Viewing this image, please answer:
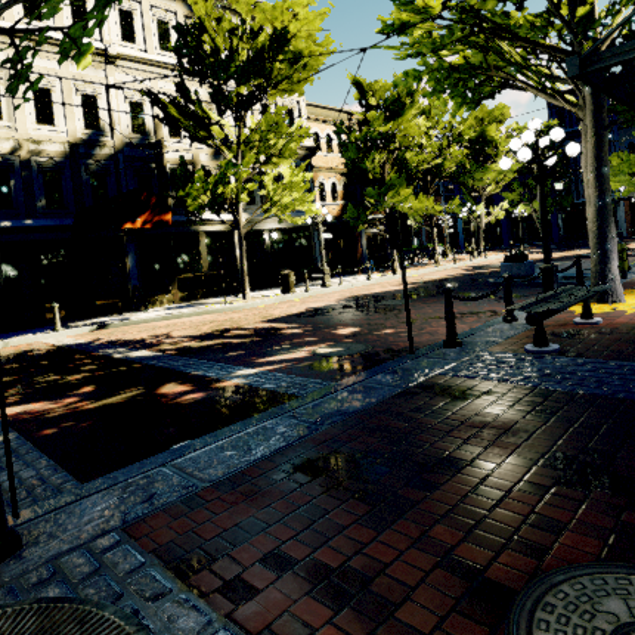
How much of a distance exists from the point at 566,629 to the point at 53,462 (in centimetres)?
446

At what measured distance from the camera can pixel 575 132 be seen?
41876mm

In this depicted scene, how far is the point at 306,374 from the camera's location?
699 cm

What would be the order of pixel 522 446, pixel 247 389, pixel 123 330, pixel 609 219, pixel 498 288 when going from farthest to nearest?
1. pixel 123 330
2. pixel 609 219
3. pixel 498 288
4. pixel 247 389
5. pixel 522 446

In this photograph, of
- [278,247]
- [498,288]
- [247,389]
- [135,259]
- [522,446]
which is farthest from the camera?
[278,247]

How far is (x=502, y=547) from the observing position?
8.63 ft

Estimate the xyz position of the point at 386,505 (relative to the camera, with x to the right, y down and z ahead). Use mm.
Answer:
(436, 1159, 3140)

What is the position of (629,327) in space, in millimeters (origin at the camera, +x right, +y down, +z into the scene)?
(4697, 112, 7095)

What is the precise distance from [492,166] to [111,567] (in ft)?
100

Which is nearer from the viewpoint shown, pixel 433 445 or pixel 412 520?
pixel 412 520

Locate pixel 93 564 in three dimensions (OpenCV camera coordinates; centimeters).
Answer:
(-125, 136, 286)

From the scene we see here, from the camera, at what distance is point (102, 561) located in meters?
2.88

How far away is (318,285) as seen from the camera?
22.0 meters

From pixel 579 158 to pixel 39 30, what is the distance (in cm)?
4977

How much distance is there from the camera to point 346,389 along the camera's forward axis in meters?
5.57

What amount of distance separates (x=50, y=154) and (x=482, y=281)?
639 inches

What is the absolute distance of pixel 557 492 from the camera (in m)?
3.04

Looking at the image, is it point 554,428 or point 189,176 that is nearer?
point 554,428

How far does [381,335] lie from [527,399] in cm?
462

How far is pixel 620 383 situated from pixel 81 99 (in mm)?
19420

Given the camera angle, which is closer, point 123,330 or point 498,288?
point 498,288

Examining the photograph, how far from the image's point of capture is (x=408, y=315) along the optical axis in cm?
669

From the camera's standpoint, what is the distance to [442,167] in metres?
28.3
